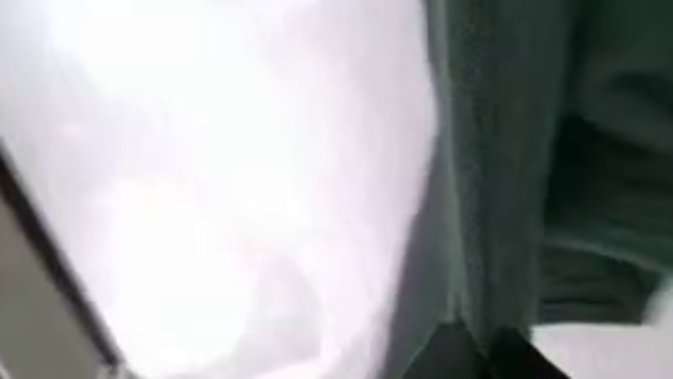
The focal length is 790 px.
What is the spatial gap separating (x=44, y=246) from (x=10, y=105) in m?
0.058

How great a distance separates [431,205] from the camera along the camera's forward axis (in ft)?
0.774

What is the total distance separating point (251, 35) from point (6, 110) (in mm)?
114

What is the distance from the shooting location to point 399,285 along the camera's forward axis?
0.251 metres

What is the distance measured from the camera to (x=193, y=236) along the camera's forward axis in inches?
11.07

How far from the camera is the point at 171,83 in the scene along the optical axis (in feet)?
0.857

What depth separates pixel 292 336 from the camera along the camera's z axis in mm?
280

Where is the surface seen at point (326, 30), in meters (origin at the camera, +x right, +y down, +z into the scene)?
(-0.002, -0.045, 0.229)

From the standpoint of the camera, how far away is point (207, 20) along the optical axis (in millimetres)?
247

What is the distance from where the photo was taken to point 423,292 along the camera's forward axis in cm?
24.9

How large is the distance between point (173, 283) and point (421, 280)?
9.9cm

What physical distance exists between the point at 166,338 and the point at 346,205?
106mm

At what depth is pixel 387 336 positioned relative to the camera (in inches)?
10.28

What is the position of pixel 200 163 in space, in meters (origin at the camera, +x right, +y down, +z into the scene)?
(-0.045, -0.008, 0.268)

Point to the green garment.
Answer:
(487, 249)
